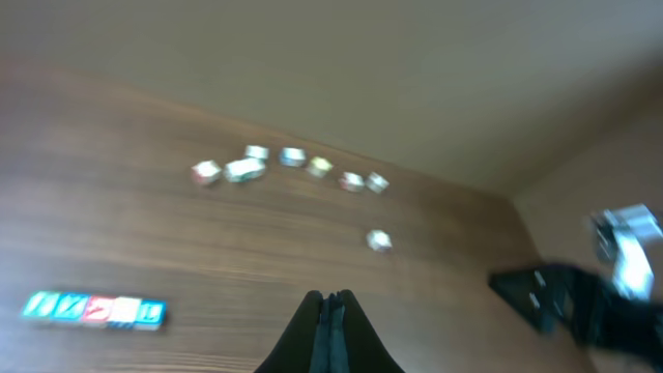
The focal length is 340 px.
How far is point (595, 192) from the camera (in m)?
0.923
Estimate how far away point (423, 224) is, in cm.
85.7
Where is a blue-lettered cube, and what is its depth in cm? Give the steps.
Position in the image: (42, 302)
Edges: (39, 318), (42, 291)
Span in the image = sqrt((42 - 39)**2 + (318 - 291)**2) = 27 px
Actual span ~ 3.2 cm
Distance from the camera = focal length * actual span / span in the image = 340 * 3.2 / 27 = 40.3 cm
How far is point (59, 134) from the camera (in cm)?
57.0
